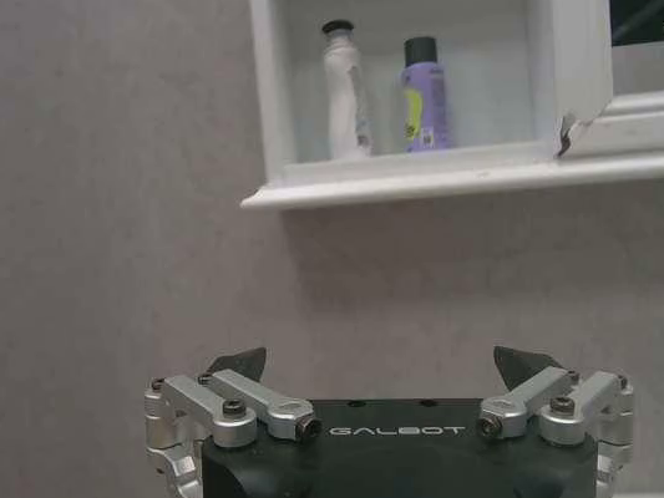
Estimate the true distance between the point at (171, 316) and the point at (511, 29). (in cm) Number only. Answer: 51
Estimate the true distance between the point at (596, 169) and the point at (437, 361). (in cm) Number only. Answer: 27
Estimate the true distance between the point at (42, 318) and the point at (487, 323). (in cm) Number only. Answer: 53
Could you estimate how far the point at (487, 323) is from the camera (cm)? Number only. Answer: 54
